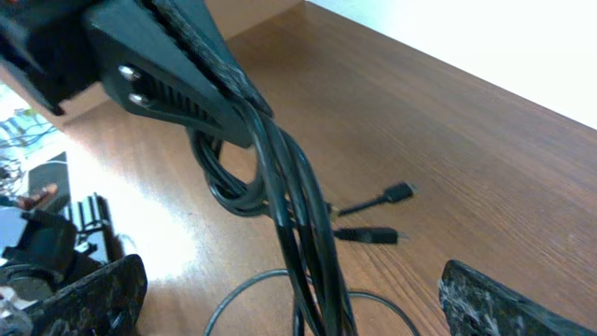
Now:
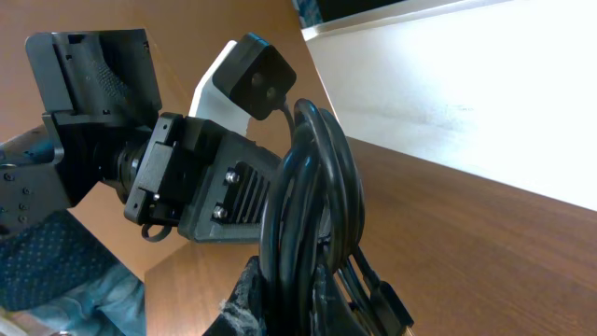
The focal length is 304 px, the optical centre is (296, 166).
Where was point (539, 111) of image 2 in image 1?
out of view
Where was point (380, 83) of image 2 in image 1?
out of view
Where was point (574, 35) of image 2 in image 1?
out of view
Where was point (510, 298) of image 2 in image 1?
[441, 167]
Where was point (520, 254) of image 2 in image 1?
[458, 132]
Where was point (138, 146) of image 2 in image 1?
moved
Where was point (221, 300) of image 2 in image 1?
[155, 153]
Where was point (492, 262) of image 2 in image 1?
[433, 137]
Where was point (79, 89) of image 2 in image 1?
moved
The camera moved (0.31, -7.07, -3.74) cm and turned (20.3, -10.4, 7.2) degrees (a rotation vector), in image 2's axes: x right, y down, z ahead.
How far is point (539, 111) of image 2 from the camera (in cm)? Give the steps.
Same point in image 1: out of view, so can't triangulate
Depth by eye ≈ 49.3 cm
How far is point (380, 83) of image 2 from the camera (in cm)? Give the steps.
Same point in image 1: out of view, so can't triangulate
Depth by eye ≈ 79.7 cm
